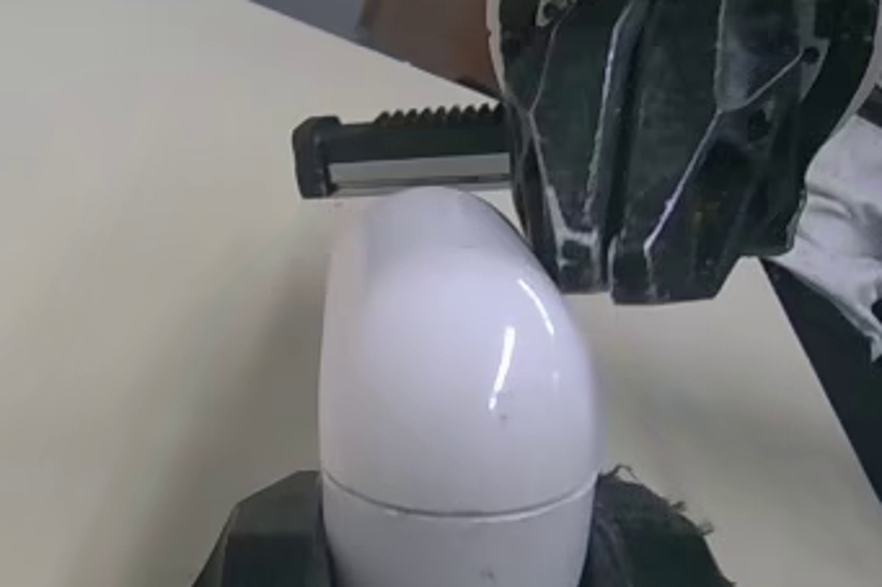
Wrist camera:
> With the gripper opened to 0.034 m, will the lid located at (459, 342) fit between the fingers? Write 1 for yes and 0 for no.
1
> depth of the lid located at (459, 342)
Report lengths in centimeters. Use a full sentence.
From the viewpoint of this photo, the lid located at (459, 342) is 7.0 cm away.
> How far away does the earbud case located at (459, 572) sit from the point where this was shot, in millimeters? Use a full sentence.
The earbud case located at (459, 572) is at a depth of 69 mm.
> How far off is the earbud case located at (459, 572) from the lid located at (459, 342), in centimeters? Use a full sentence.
The segment joining the lid located at (459, 342) and the earbud case located at (459, 572) has a length of 1.6 cm.
